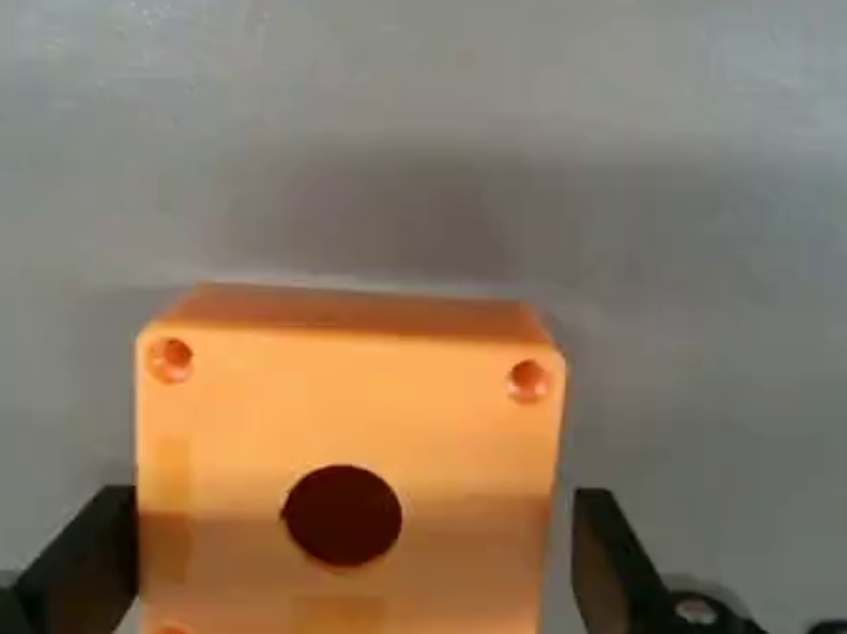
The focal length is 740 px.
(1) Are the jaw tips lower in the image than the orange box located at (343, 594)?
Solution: No.
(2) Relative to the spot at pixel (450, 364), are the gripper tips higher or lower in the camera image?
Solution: The gripper tips are lower in the camera image.
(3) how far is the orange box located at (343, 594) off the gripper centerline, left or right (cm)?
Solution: About 0.2 cm to the left.
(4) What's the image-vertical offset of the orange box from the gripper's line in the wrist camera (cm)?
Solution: 1.0 cm down.
